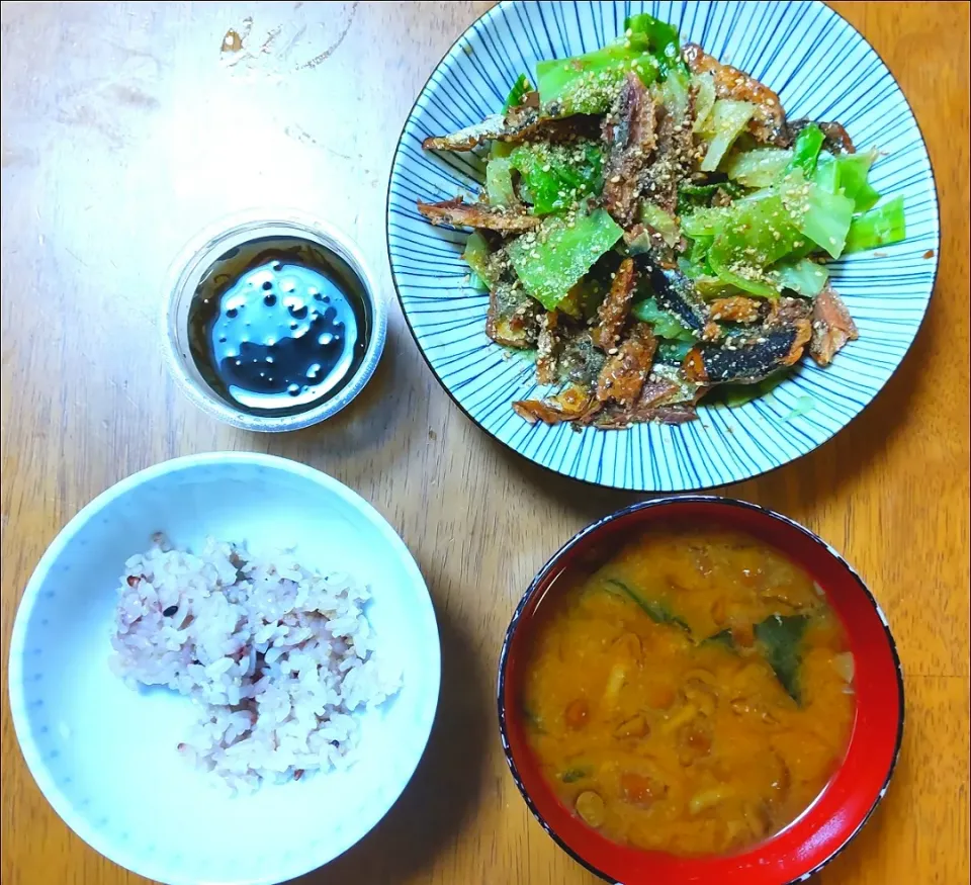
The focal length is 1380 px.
Operator: I'd like to know the width of the soup broth.
Robot: 97 millimeters
Operator: I'm wondering whether the food on plate at column 660, row 229 is less wide than 100 millimeters.
Robot: no
Operator: Please compute the straight-line distance between the green vegetable slice at column 594, row 76 and the browned fish fillet at column 627, row 148.
Robot: 25 millimeters
Operator: If you measured the browned fish fillet at column 627, row 148 with a tape, what would you get along its longest side?
Robot: 44 millimeters
Operator: What's the camera's distance to the browned fish fillet at column 627, row 148?
Robot: 412 millimeters
